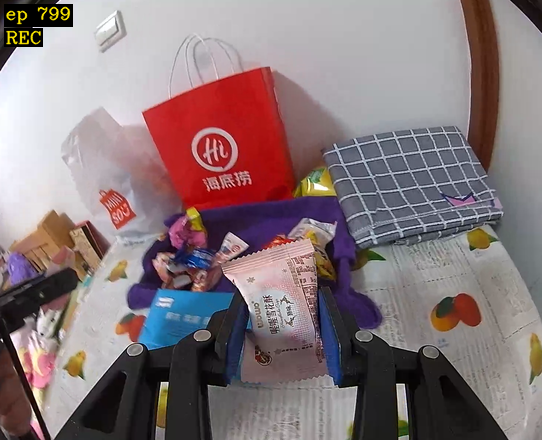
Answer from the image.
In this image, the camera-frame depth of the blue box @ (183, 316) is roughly 9.1 in.
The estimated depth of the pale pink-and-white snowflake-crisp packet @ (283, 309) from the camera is 4.0 in.
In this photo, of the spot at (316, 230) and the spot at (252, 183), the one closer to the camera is the spot at (316, 230).
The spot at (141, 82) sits 15.0 in from the camera.
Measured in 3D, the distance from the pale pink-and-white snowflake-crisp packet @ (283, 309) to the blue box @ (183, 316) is 7.1 in.
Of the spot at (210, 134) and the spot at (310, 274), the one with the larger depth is the spot at (210, 134).
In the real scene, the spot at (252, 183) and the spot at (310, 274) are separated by 12.3 in, point to point.
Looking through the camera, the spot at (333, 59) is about 13.5 in away.
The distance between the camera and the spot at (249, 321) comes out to 4.1 in.
